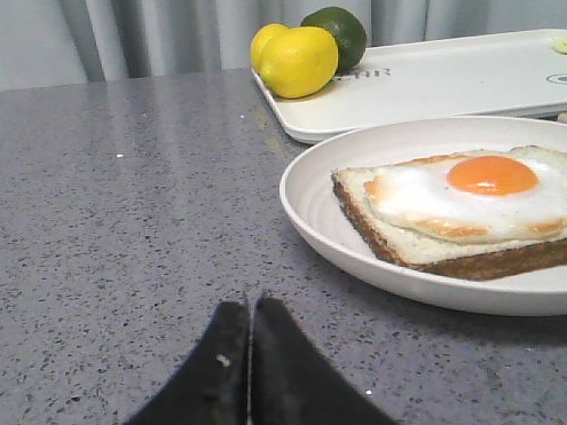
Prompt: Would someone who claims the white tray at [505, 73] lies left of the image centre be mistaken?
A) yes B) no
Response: A

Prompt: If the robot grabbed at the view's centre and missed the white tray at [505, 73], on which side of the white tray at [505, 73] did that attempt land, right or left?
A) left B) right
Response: A

